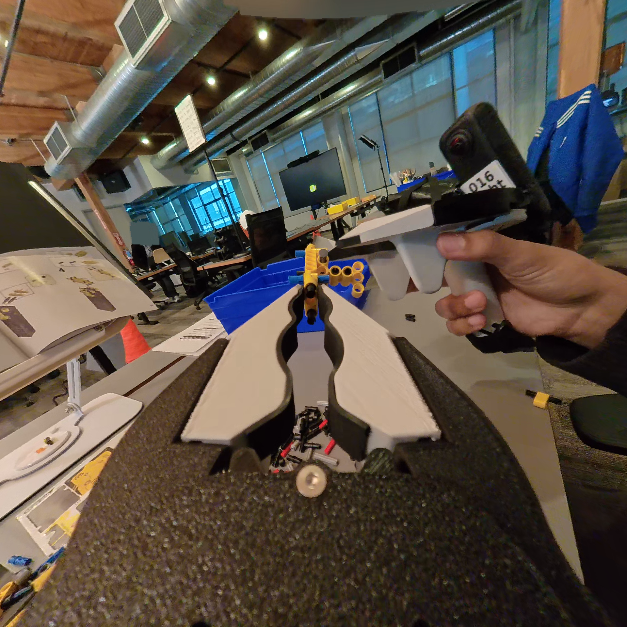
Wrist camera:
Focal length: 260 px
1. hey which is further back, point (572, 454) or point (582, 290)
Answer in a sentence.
Between point (572, 454) and point (582, 290), the greater distance from the camera belongs to point (572, 454).
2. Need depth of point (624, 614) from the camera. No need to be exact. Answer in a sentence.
From the lens, point (624, 614) is about 19 cm away.
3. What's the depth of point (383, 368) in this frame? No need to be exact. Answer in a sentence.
From the lens, point (383, 368) is about 8 cm away.
